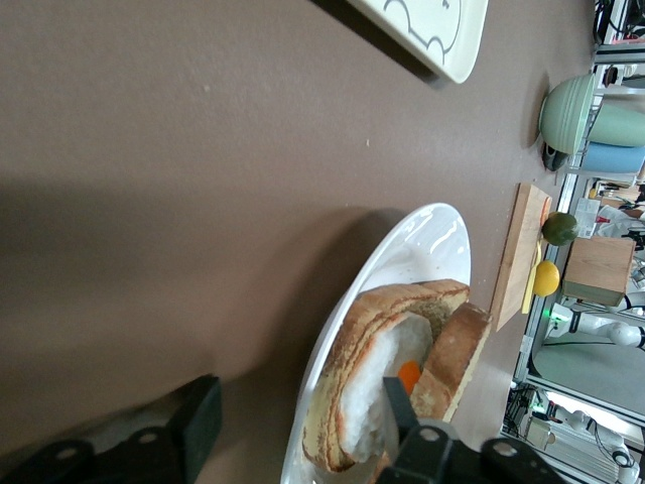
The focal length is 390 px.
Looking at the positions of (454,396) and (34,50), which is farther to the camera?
(454,396)

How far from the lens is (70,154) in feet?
0.308

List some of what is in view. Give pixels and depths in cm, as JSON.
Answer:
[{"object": "plate", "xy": [423, 252], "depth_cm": 25.1}]

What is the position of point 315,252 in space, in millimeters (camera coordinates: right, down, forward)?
(-5, 3, 187)

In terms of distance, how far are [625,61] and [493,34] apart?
38.88 inches

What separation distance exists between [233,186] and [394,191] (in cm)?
13.0

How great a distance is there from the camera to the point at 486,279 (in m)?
0.537

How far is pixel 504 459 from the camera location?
3.85 inches

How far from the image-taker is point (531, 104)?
528 mm

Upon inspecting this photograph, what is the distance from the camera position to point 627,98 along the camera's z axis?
0.807 metres

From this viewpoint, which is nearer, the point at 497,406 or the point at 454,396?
the point at 454,396

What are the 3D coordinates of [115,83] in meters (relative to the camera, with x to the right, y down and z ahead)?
(-0.054, -0.042, 0.099)

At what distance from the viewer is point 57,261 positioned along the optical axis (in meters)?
0.097

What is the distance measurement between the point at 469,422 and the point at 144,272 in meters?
0.717

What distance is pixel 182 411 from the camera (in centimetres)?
12.8

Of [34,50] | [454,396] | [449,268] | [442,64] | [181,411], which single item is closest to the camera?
[34,50]

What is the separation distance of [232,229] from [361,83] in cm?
10.0

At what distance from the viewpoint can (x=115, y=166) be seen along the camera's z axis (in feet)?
0.338
